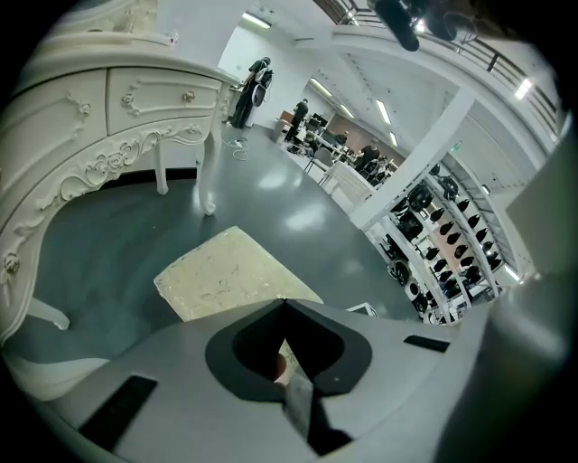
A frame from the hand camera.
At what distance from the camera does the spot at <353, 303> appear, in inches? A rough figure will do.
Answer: ~36 in
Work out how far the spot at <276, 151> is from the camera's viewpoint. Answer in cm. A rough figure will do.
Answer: ~244 cm
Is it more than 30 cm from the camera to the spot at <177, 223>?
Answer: yes
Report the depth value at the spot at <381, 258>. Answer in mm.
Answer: ~1609 mm
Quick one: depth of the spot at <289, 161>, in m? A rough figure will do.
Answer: ~2.35 m
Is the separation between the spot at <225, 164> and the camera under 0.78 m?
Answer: no
